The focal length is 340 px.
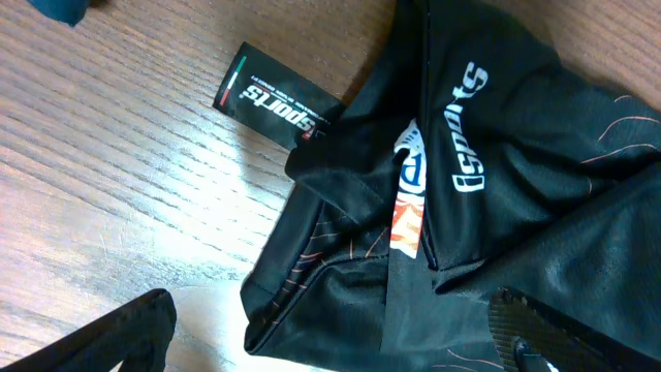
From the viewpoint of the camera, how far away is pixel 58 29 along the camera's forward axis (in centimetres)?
12.8

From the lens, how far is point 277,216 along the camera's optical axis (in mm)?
159

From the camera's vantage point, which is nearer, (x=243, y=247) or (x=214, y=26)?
(x=214, y=26)

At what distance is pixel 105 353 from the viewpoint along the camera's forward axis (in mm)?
68

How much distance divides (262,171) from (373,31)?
0.075 m

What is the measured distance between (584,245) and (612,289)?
3.2cm

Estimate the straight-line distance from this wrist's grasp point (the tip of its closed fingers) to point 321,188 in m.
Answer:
0.054

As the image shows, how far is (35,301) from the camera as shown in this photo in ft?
0.545

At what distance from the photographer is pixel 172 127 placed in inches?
5.61

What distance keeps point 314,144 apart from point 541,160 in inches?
4.12

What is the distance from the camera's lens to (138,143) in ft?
0.472

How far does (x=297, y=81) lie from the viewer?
0.139m

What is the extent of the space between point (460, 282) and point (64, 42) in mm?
198

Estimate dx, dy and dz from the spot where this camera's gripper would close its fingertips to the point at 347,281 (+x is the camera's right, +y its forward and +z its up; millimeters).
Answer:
(8, 70, -13)

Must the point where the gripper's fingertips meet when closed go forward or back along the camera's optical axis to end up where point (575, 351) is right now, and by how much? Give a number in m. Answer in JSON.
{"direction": "back", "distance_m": 0.032}

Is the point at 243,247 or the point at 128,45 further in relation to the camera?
the point at 243,247

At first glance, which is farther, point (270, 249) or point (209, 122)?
point (270, 249)

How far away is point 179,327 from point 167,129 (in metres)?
0.105

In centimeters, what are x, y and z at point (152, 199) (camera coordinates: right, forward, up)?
(-8.3, 15.3, -0.6)

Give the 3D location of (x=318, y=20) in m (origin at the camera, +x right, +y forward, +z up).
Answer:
(-0.006, 0.132, 0.066)

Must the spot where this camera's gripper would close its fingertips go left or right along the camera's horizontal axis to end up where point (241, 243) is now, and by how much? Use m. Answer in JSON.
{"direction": "left", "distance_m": 0.044}

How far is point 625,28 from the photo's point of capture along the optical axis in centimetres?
14.0

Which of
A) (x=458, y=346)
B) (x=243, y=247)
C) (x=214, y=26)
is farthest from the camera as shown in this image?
(x=458, y=346)

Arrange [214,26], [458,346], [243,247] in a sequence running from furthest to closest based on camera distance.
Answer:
[458,346] → [243,247] → [214,26]

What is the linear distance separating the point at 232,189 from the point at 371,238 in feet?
0.219

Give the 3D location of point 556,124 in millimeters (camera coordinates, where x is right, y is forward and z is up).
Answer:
(99, 148, 28)

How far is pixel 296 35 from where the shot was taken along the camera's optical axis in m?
0.134
